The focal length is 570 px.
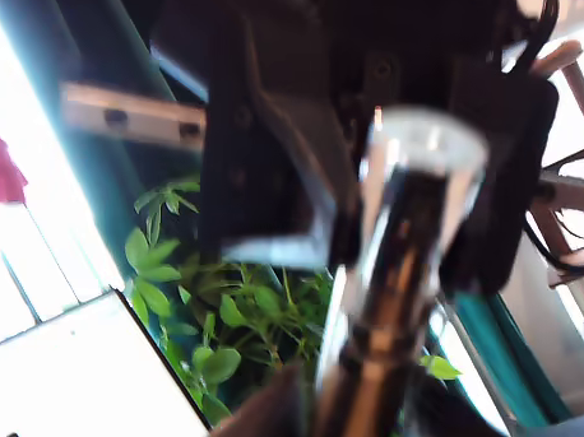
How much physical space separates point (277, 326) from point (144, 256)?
0.201 meters

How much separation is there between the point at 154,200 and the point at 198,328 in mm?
178

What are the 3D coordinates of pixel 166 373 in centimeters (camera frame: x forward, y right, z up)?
(57.0, -12.3, -15.3)

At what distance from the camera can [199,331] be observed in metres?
0.771

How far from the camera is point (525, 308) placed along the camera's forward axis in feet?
7.556

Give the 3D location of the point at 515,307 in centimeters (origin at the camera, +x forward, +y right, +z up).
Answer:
(229.8, 92.0, -36.7)

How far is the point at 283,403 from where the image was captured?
107 millimetres

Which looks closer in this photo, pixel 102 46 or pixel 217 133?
pixel 217 133

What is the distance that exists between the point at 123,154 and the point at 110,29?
6.48 inches

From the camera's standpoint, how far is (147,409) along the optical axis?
535mm

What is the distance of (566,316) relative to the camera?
2331mm

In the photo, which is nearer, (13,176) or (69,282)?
(13,176)

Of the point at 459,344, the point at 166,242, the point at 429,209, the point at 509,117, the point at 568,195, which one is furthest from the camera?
the point at 459,344

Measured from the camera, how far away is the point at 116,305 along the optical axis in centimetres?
57.2

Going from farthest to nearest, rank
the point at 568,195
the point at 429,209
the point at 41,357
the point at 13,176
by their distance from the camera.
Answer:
the point at 13,176, the point at 41,357, the point at 568,195, the point at 429,209

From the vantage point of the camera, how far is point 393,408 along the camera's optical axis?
9.7 cm

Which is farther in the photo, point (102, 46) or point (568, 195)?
point (102, 46)

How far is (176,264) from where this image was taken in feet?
2.542

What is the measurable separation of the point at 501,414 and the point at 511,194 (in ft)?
7.493

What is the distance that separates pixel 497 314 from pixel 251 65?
84.80 inches

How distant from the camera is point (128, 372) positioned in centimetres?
54.2

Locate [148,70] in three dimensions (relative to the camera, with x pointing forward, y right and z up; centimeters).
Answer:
(80.7, -19.0, 19.7)

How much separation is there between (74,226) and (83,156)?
0.091m
